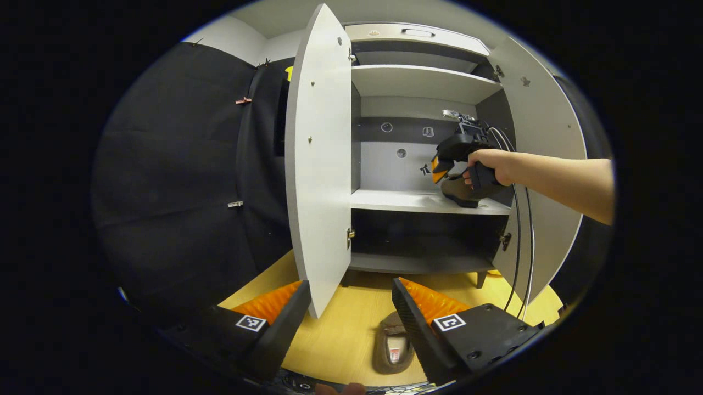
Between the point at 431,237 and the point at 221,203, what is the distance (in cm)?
103.4

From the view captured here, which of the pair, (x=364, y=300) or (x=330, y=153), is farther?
(x=364, y=300)

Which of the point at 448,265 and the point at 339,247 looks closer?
the point at 339,247

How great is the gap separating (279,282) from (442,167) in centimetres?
67.3

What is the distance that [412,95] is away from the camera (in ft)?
1.798

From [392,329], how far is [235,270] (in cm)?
95.7

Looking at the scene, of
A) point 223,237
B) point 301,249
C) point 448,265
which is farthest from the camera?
point 223,237

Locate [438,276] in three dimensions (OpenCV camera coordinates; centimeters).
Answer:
(32.0, 32.0, 53.7)

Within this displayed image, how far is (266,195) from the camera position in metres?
0.963

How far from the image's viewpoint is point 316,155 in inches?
9.28

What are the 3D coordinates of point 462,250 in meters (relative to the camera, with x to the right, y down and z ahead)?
(0.378, 0.198, 0.492)

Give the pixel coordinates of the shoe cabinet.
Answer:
(423, 82)

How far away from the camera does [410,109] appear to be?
1.934ft

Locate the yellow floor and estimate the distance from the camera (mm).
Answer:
[351,323], 355 mm

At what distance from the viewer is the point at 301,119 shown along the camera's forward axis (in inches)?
7.27

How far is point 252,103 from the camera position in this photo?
0.818 metres

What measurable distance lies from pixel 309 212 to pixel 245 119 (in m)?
1.011

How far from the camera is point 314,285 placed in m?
0.249

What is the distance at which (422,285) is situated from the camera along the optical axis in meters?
0.504
